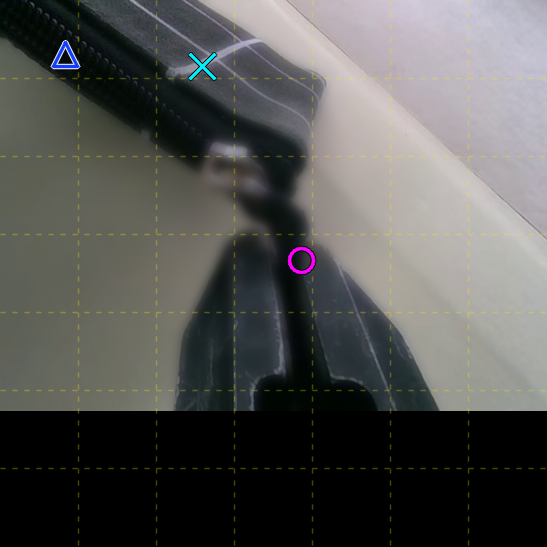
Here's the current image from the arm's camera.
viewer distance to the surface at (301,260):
3.2 inches
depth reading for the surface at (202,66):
4.1 inches
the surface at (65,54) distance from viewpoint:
3.3 inches
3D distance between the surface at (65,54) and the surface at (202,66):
1.2 inches
